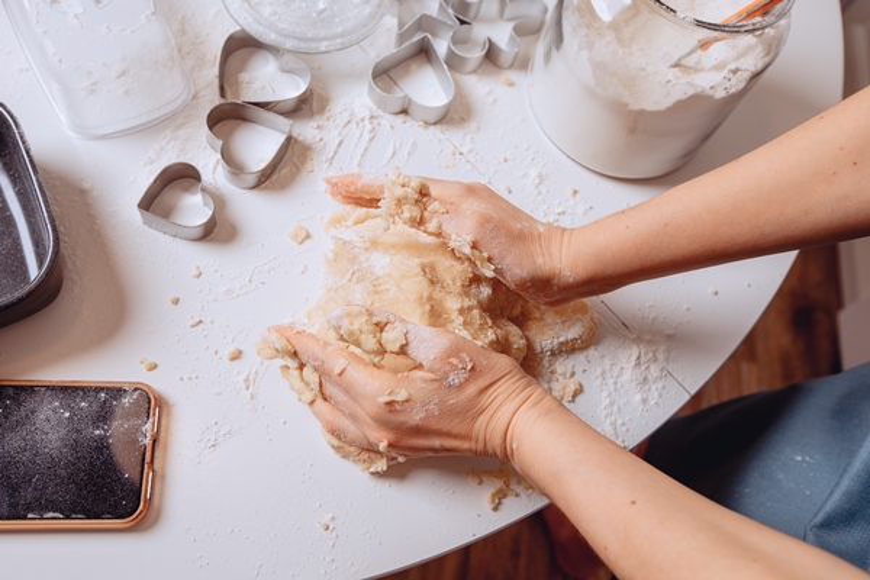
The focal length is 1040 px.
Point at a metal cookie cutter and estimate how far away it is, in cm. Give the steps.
Position in the image: (283, 67)
Edges: (222, 48), (308, 94)
Apparent span = √((308 - 222)² + (94 - 48)²) = 98 px
Actual span ≈ 5.8 cm
Depth = focal length × actual span / apparent span = 1040 × 5.8 / 98 = 61.6 cm
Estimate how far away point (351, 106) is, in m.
0.63
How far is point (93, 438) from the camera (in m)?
0.52
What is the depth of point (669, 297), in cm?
60.8
